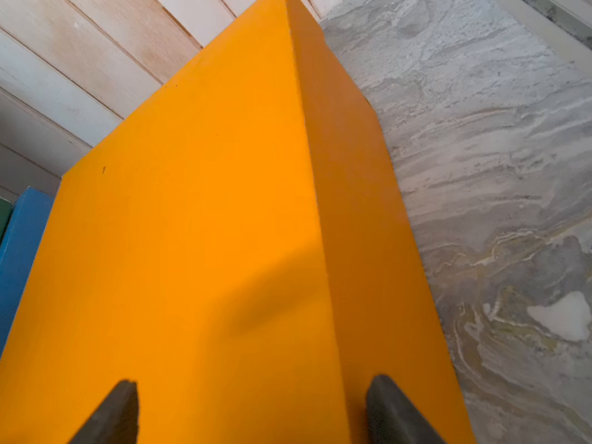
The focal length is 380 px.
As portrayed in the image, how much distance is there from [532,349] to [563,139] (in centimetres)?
10.0

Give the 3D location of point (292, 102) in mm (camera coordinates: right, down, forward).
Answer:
(-2, -47, 156)

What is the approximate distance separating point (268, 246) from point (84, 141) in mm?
445

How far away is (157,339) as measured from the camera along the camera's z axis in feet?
0.50

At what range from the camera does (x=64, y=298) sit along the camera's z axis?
0.729ft

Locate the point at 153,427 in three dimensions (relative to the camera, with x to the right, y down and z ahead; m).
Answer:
(-0.052, 0.068, 0.135)

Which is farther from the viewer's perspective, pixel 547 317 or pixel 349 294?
pixel 547 317

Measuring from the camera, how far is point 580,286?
0.592 ft

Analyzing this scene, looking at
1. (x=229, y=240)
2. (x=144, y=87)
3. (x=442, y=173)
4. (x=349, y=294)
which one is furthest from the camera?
(x=144, y=87)

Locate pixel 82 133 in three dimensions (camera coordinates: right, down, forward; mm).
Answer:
(-282, -109, 459)

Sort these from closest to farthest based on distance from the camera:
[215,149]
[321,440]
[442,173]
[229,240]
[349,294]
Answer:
[321,440]
[349,294]
[229,240]
[215,149]
[442,173]

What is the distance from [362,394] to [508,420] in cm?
10.9

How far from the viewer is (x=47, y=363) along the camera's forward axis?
203mm

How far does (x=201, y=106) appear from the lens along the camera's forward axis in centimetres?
20.4

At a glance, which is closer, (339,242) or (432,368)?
(339,242)

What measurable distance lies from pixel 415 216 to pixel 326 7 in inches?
10.71

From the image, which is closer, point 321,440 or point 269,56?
point 321,440

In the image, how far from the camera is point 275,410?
0.11 meters

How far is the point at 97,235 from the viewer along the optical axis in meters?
0.23

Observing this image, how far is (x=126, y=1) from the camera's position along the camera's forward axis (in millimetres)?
356

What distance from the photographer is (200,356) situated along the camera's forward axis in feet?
0.44

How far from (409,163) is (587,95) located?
93mm

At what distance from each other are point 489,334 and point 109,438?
17.3 centimetres
